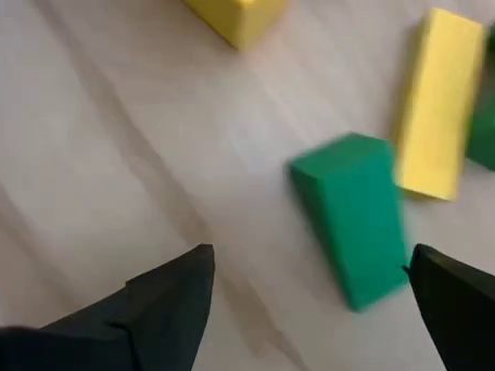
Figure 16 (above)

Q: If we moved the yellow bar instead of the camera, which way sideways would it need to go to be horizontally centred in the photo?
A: Left
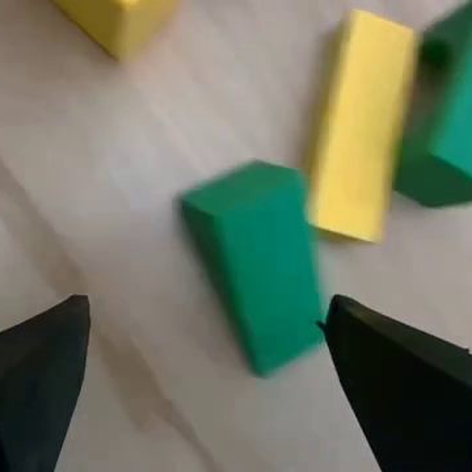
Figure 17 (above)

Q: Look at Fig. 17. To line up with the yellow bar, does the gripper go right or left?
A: Right
